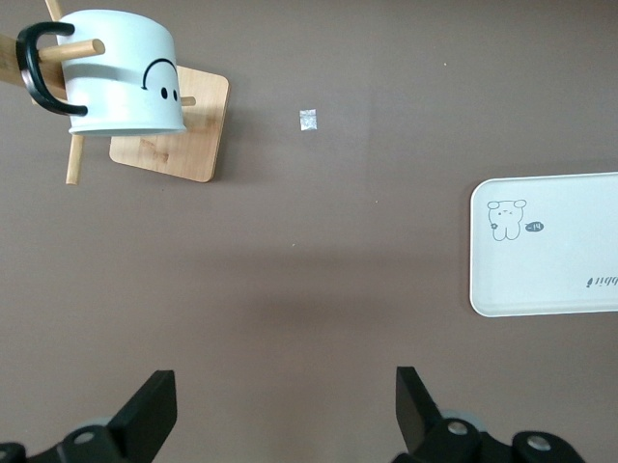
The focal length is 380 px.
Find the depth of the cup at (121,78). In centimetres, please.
28.6 cm or so.
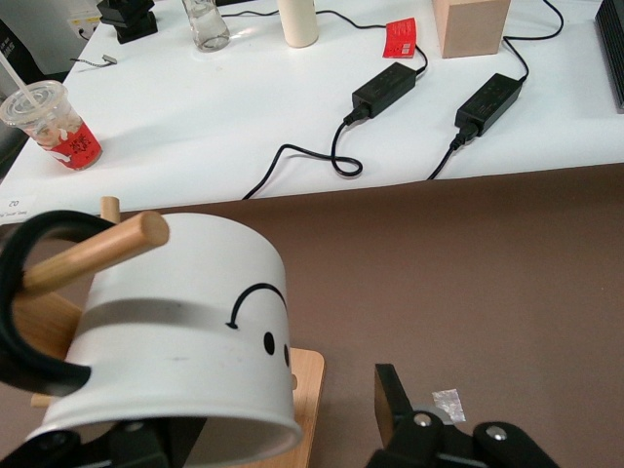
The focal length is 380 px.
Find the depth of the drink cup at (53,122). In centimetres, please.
56.4 cm or so.
